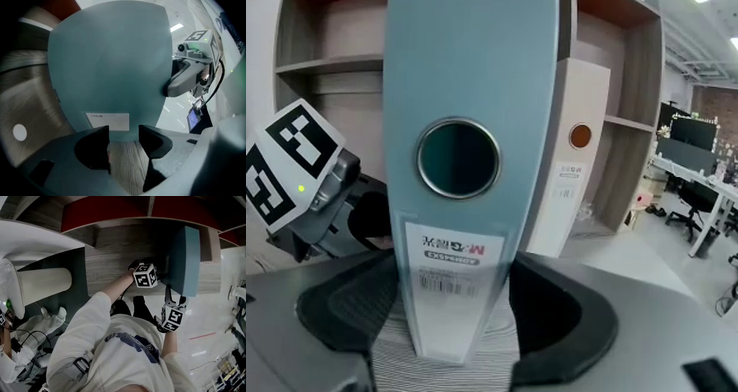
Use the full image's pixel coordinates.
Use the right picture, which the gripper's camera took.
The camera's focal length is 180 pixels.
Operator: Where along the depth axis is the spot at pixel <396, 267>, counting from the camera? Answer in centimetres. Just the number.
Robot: 8.7
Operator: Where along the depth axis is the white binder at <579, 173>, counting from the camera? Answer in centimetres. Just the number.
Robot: 21.5
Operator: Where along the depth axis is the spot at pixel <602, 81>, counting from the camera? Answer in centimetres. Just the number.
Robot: 16.6
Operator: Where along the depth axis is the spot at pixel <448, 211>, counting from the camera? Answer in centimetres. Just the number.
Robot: 6.9
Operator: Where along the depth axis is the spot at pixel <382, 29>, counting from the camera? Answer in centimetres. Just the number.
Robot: 26.0
